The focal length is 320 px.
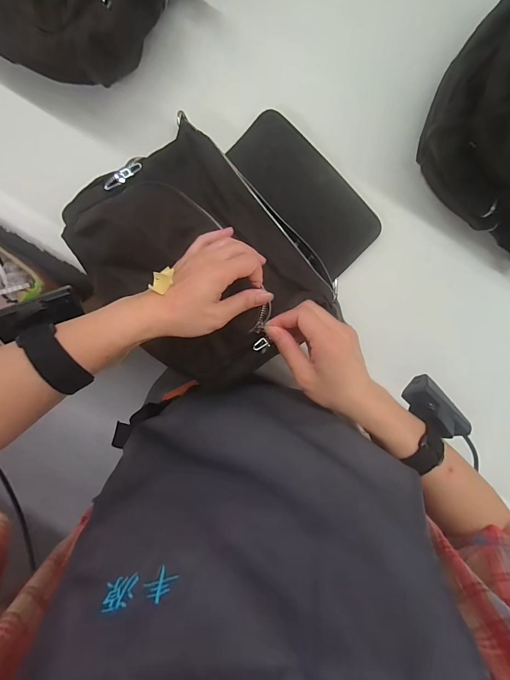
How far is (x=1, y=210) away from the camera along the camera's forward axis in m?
0.439

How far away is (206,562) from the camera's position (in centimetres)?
19.3

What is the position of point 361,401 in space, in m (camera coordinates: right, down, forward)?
(0.097, 0.055, 0.292)

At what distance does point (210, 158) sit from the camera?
1.263 ft

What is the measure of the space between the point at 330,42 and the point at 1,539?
626mm

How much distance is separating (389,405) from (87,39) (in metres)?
0.484

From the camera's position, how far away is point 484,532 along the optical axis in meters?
0.290

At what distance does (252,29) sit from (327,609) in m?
0.623

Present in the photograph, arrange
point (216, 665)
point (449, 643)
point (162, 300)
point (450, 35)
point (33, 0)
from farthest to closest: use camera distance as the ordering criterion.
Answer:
point (450, 35) > point (33, 0) > point (162, 300) > point (449, 643) > point (216, 665)

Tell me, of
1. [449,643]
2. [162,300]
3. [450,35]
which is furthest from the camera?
[450,35]

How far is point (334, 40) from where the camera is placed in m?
0.415

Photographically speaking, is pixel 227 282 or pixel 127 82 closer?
pixel 227 282

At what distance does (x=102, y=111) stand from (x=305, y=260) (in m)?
0.352

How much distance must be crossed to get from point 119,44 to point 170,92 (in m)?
0.082

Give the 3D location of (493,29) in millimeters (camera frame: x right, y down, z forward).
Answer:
(276, -360, 341)

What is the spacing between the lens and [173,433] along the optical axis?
316 mm

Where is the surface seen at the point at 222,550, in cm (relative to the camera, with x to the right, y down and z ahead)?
(-2.0, 12.6, 20.1)

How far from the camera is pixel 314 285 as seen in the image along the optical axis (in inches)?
15.05

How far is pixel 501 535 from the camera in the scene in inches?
11.31

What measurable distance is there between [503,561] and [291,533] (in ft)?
0.563

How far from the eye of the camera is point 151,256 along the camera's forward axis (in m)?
0.348

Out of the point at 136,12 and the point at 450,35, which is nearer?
the point at 136,12

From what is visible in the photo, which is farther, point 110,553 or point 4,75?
point 4,75
